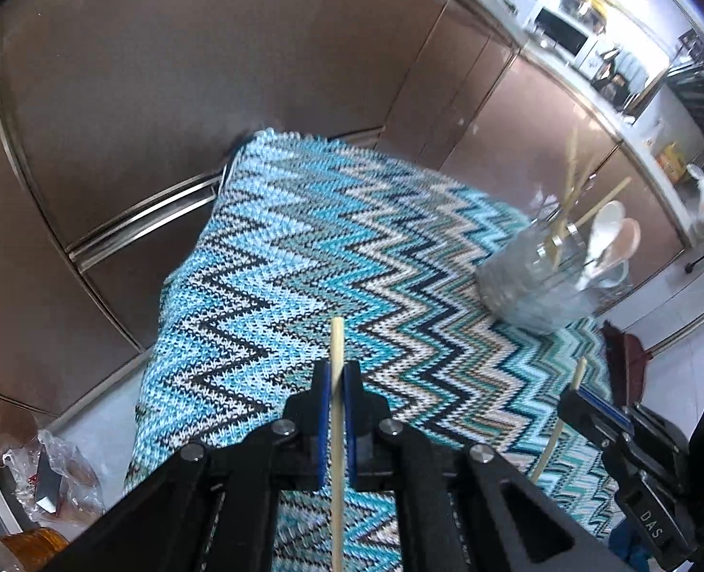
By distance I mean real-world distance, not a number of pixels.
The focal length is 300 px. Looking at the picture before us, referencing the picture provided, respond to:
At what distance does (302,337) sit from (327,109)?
33.5 centimetres

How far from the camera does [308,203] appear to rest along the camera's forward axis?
0.28 m

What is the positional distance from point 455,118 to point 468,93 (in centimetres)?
10.1

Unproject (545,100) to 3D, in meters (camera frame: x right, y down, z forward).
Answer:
(0.641, -0.606, 0.665)

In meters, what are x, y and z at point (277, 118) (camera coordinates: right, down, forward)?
(-0.091, -0.211, 0.319)

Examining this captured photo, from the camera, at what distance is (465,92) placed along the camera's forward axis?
25.84 inches

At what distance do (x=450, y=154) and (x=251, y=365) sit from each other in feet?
3.65

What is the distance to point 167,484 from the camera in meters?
0.05

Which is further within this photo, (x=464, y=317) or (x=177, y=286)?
(x=464, y=317)

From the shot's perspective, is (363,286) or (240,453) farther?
(363,286)

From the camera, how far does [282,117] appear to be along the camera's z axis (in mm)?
324

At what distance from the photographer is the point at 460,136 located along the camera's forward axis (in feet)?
3.09

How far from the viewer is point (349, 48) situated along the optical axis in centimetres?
29.0

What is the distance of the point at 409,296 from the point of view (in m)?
0.26

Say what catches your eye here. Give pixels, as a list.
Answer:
- single wooden chopstick (337, 401)

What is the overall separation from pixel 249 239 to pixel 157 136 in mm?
146

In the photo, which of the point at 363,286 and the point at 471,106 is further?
the point at 471,106

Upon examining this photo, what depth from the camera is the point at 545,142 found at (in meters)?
0.75
